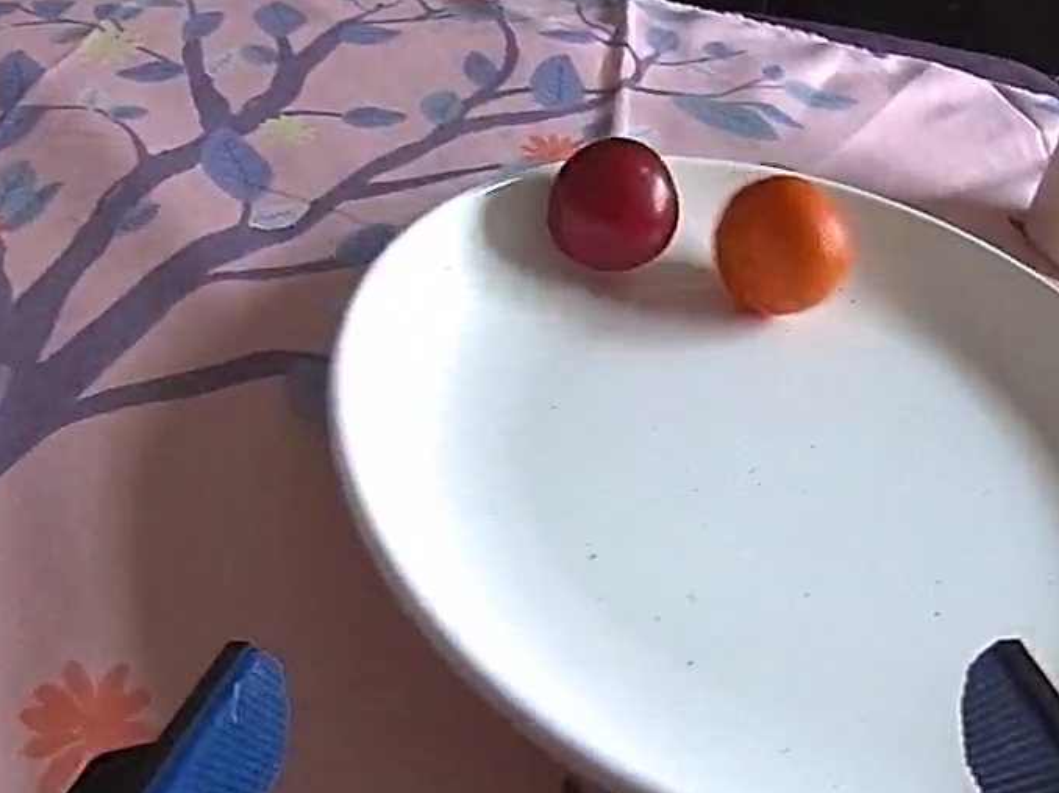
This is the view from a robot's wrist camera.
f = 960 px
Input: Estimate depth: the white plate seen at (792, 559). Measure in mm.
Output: 237 millimetres.
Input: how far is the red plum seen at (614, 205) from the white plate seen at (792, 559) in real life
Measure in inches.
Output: 4.7 inches.
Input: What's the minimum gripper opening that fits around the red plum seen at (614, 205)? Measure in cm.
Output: 4.0 centimetres.
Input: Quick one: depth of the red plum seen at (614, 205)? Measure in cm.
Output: 28.5 centimetres.
